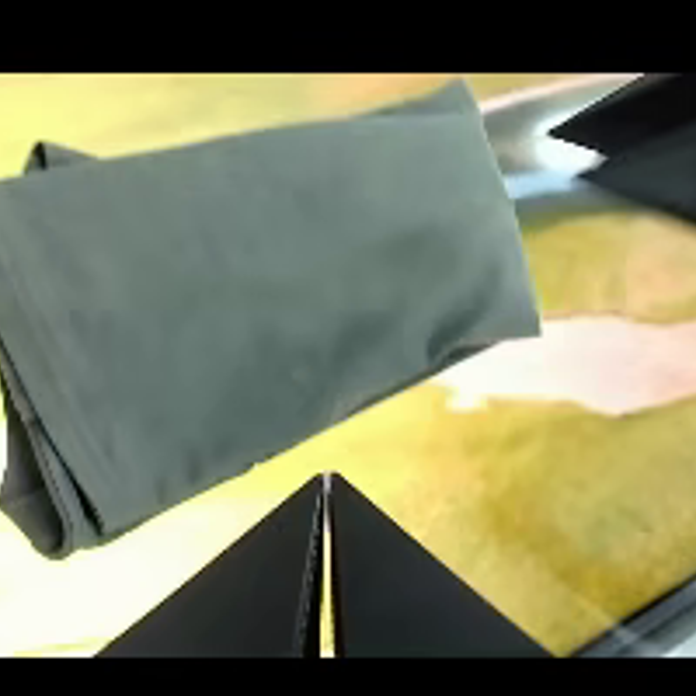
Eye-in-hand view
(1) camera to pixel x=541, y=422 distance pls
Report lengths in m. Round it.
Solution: 0.58
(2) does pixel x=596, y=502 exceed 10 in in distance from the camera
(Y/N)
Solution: Y
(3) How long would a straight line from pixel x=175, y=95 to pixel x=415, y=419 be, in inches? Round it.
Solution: 9
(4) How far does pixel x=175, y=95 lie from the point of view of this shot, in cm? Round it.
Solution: 46
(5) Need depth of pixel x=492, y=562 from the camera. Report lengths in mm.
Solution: 554
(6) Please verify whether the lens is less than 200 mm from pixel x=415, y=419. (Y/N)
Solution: N
